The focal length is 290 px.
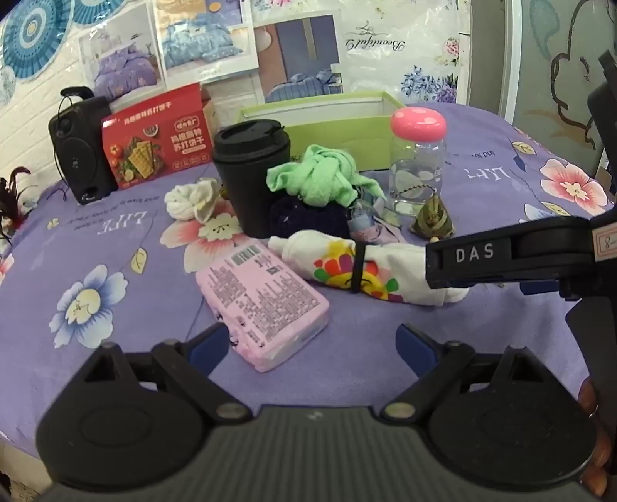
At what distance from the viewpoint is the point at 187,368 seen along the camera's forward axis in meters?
0.075

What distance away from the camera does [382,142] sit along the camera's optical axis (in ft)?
1.285

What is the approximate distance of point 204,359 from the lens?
110 mm

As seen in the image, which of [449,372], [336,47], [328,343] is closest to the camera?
[449,372]

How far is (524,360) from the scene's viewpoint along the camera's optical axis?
0.241 ft

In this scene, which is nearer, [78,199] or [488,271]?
[488,271]

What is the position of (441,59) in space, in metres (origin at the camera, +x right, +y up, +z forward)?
(0.293, 0.465, 0.514)

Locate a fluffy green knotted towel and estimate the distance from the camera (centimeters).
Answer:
(324,178), 26.7 centimeters

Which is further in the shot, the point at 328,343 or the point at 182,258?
the point at 182,258

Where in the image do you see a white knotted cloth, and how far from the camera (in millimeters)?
[191, 201], 356 millimeters

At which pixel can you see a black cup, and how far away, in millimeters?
(251, 174), 267 millimeters

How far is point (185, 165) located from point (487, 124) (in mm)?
659

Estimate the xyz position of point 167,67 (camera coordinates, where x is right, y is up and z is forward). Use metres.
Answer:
(-0.318, 0.398, 0.448)

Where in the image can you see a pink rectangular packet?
[262, 301]

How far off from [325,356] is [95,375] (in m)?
0.168

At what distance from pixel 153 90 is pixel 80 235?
0.348 meters

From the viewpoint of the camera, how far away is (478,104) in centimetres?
61.3

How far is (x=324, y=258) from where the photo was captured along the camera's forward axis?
0.239m

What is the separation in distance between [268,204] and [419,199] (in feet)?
0.578

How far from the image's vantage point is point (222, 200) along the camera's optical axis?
15.54 inches

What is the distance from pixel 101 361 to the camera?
0.071m
